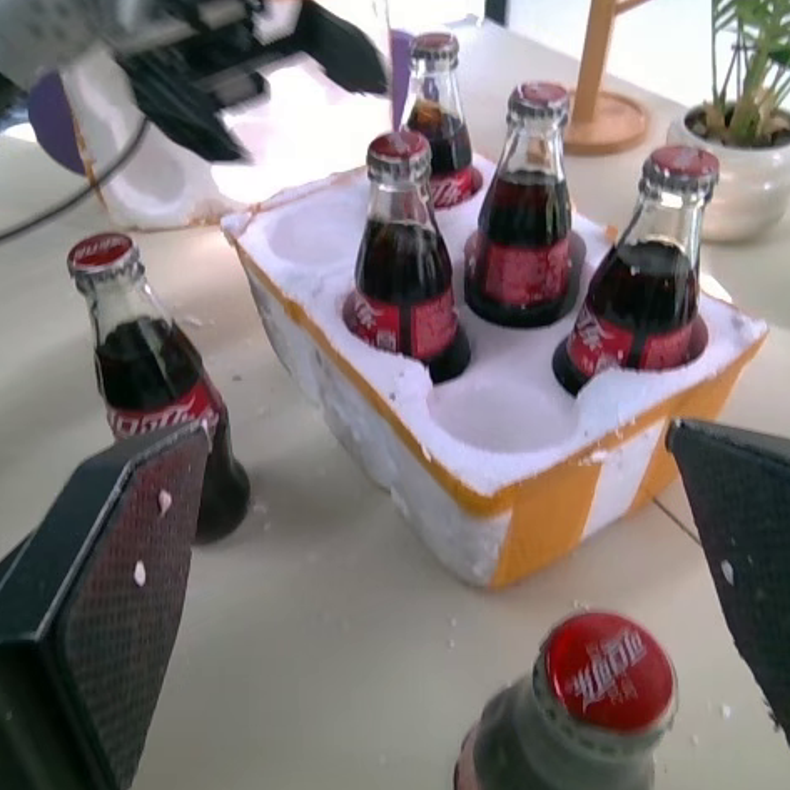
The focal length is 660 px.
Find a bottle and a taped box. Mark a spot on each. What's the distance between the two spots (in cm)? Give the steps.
Bottle: at (156, 386), depth ≈ 28.9 cm
Taped box: at (505, 470), depth ≈ 26.6 cm
Gap in the image plane ≈ 15.1 cm
Depth gap = 28.9 - 26.6 = 2.3 cm
Distance = √(gap in the image plane² + depth gap²) = √(15.1² + 2.3²) = 15.3 cm
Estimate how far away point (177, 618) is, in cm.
8.2
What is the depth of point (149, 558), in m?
0.073
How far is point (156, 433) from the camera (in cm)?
8.6
